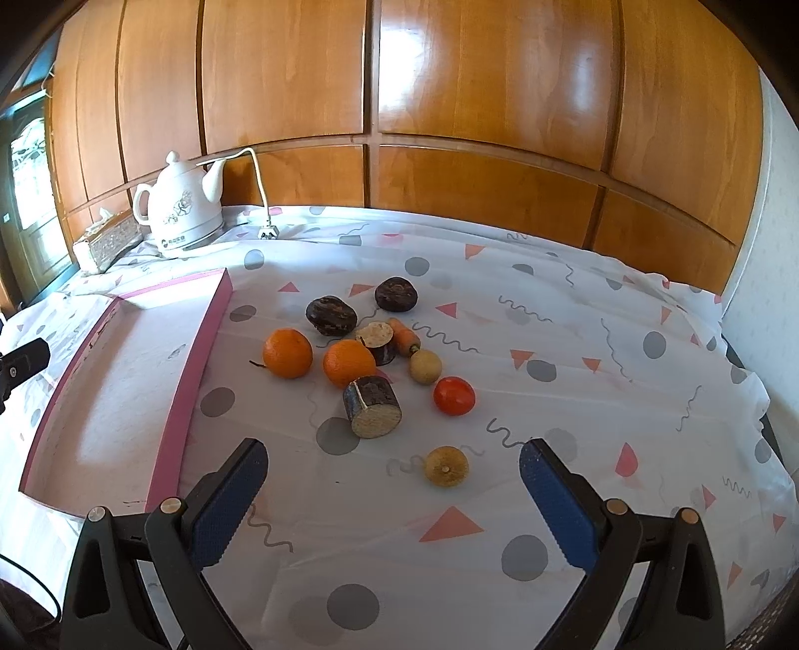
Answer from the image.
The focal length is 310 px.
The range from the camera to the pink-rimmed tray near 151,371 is 23.0 cm.
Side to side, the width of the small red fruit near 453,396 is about 3.1 cm.
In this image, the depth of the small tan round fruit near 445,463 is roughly 17.1 cm.
